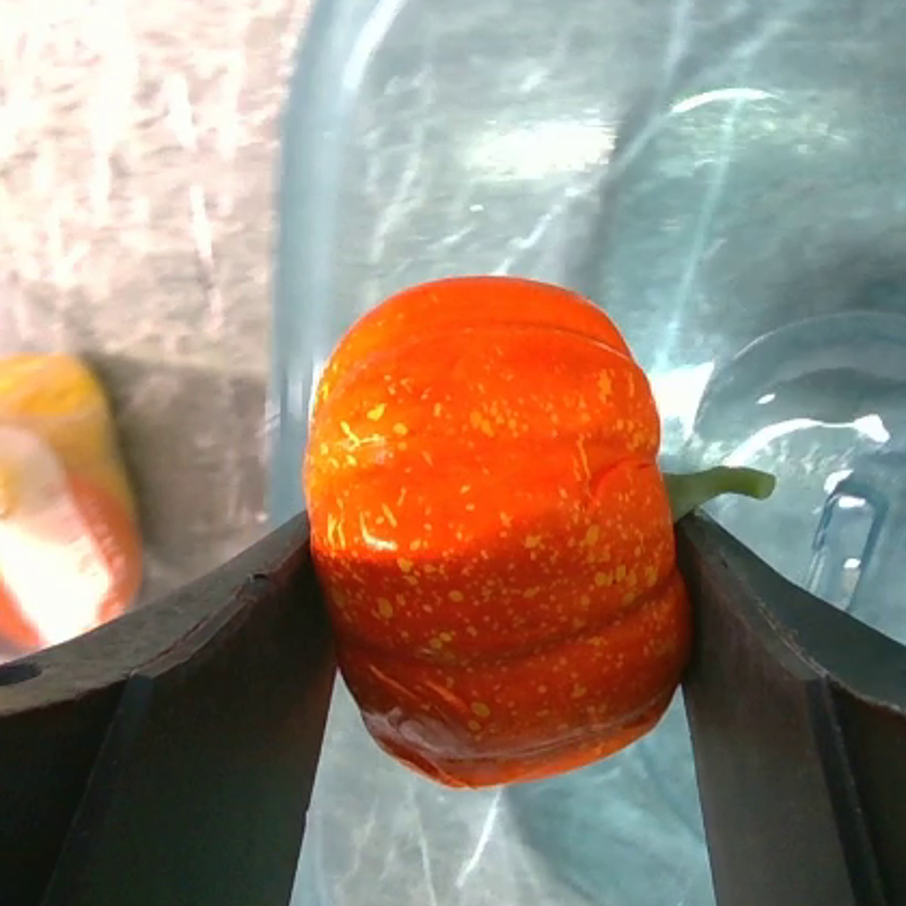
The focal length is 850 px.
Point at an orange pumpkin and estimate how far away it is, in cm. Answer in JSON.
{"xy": [490, 508], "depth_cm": 10.6}
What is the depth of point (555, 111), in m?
0.233
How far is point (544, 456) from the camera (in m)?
0.110
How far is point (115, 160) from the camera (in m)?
0.346
